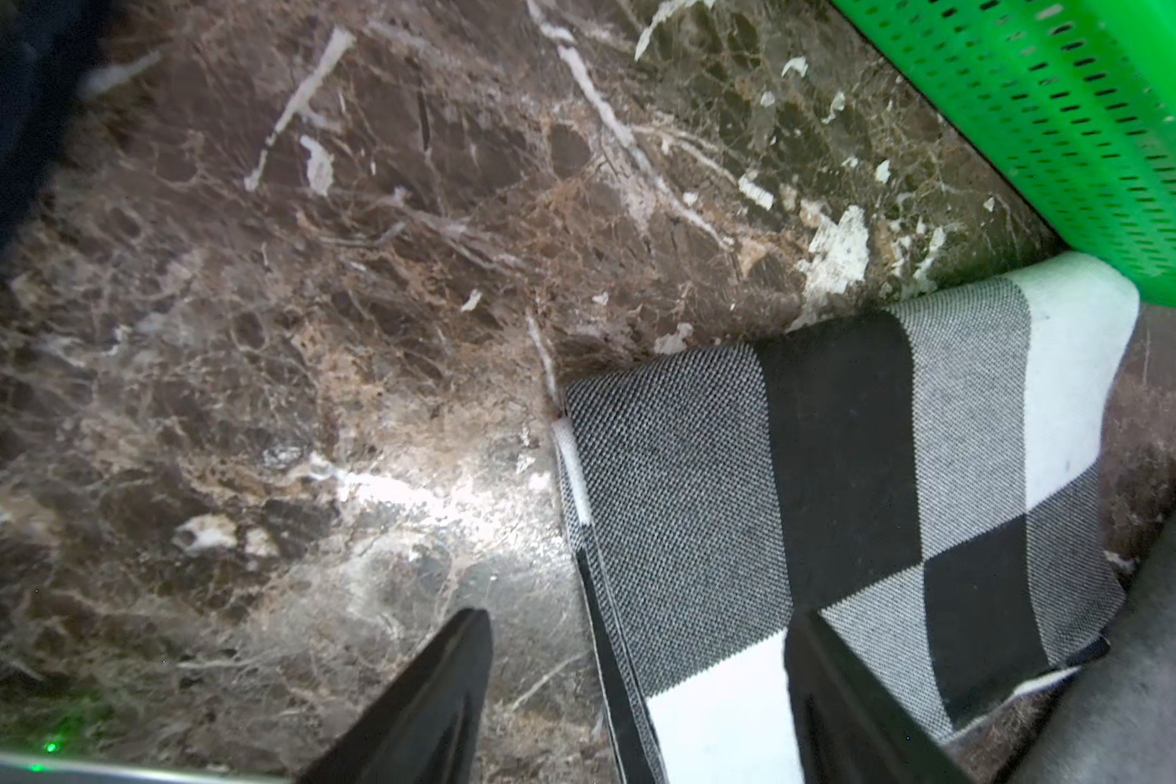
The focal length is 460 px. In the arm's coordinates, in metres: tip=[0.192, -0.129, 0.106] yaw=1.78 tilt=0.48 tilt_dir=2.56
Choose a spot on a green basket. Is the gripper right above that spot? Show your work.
Green basket: pixel (1070, 66)
Going straight down, the gripper lands at: (561, 486)
Gap right in the picture ≈ 0.163 m
Gap up in the picture ≈ 0.137 m
Picture right, in the arm's axes = (cos(yaw), sin(yaw)) = (cos(1.78), sin(1.78)) = (-0.208, 0.978)
Picture up, in the arm's axes = (-sin(yaw), cos(yaw)) = (-0.978, -0.208)
Move = gap right * picture right + gap up * picture up = 0.163 * (-0.208, 0.978) + 0.137 * (-0.978, -0.208) = (-0.168, 0.131) m
Goal = tip + move = (0.192, -0.129) + (-0.168, 0.131) = (0.024, 0.002) m
Length of the move = sqrt((-0.168)^2 + 0.131^2) = 0.213 m
Lined up (within 0.02 m)? 0.213 >= 0.02, so no
